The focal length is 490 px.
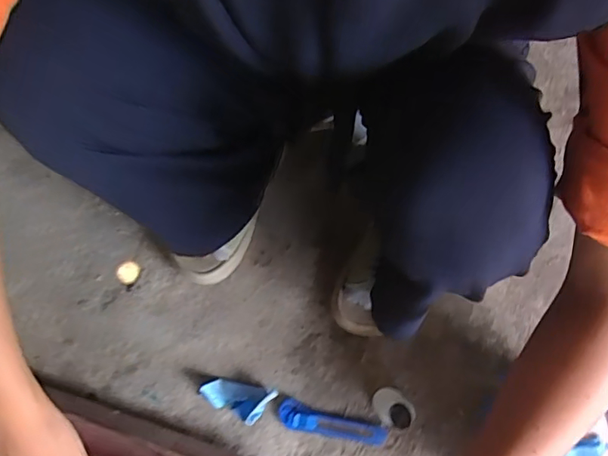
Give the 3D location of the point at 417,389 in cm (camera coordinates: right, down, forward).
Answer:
(14.5, 20.6, 61.7)

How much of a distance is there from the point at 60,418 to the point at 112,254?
14.50 inches

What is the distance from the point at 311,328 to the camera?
2.126 ft

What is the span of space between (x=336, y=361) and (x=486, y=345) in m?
0.196

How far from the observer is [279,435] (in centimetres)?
61.6

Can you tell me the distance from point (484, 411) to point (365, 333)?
18.4cm

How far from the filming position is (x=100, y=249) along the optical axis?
2.298ft

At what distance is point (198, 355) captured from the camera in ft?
2.125

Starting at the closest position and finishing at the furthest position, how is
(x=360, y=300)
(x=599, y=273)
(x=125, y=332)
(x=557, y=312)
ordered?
1. (x=599, y=273)
2. (x=557, y=312)
3. (x=360, y=300)
4. (x=125, y=332)

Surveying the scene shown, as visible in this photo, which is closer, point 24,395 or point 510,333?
point 24,395

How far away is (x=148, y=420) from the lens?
0.632 metres

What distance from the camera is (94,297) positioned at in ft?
2.244

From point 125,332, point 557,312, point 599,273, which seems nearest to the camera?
point 599,273

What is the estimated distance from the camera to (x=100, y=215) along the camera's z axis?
2.347ft

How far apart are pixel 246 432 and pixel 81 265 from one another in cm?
31.9

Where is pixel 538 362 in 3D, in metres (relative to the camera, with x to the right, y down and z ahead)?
(0.151, 0.087, 0.307)

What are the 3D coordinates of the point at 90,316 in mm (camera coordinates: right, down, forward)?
(-282, 118, 678)

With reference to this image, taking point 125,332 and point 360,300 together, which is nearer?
point 360,300

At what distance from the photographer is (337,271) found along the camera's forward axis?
0.659m

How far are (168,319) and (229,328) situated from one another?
82 mm

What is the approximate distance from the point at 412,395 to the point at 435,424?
46 mm

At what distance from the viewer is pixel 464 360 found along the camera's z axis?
62.4cm

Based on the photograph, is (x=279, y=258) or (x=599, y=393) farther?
(x=279, y=258)
